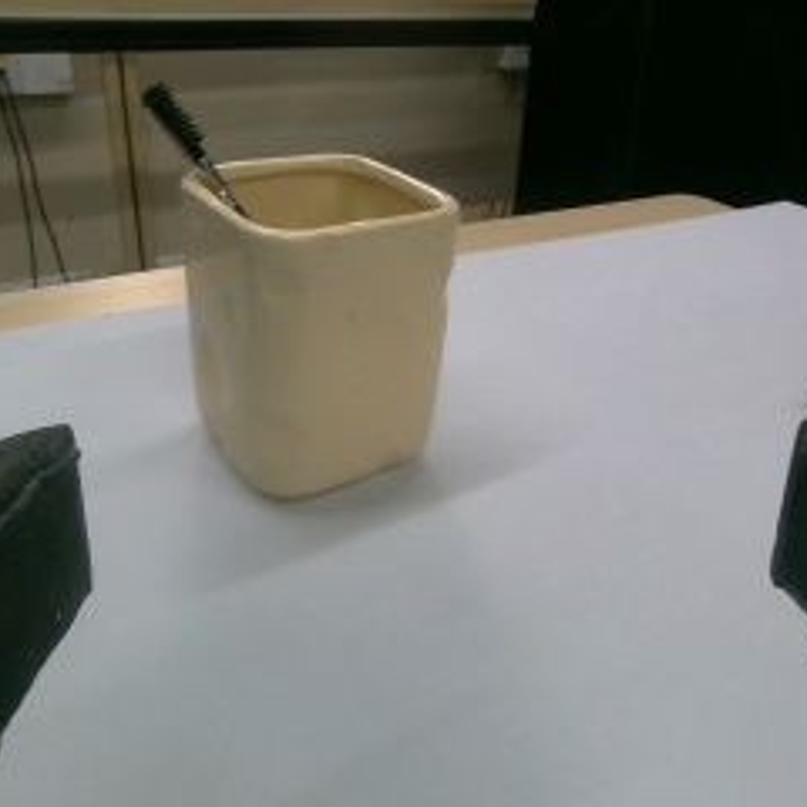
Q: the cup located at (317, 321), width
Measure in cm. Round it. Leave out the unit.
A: 9
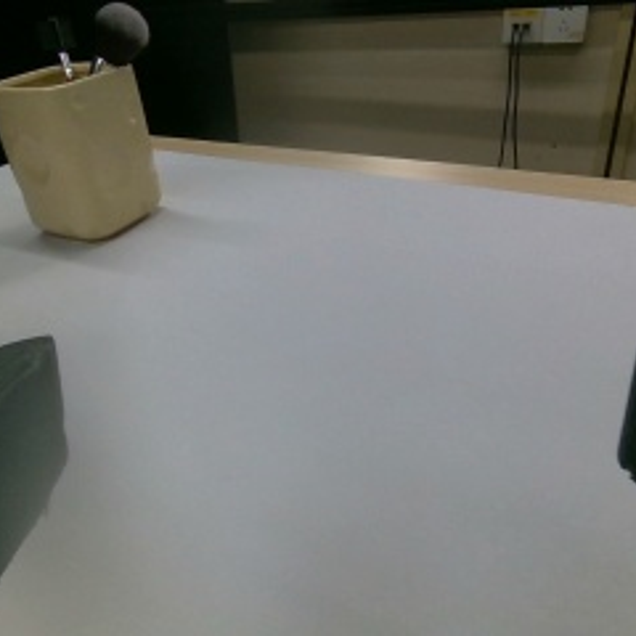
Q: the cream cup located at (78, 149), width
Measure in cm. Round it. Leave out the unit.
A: 10
